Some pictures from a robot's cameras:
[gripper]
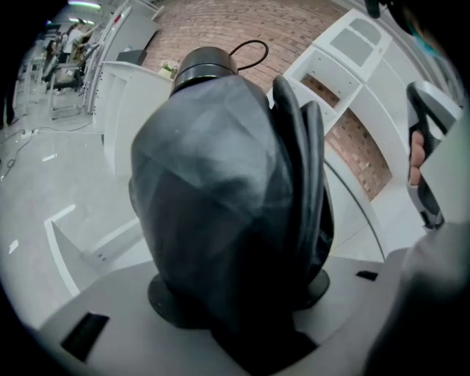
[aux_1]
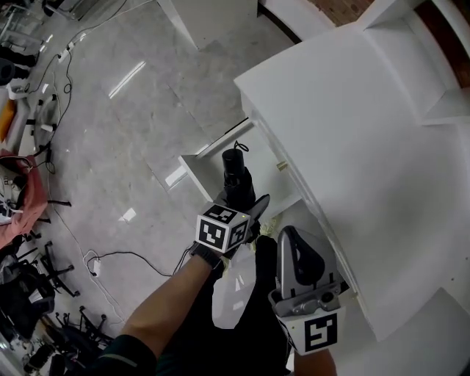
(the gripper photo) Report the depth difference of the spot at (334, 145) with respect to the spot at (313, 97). ~25.4 cm.
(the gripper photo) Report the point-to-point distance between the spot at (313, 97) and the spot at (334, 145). ~43.6 cm.
